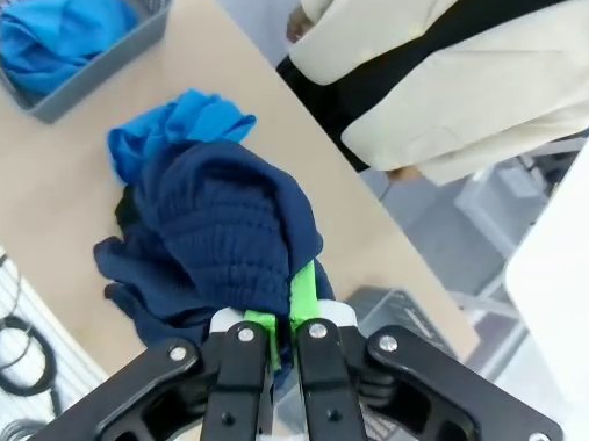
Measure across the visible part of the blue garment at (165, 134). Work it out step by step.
Physical size ≈ 22.0 cm
Edges: (110, 157), (238, 106)
Size in pixels = √((238 - 110)² + (157 - 106)²) = 138 px
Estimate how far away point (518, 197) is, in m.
2.002
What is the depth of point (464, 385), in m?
0.085
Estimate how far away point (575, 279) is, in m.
1.005
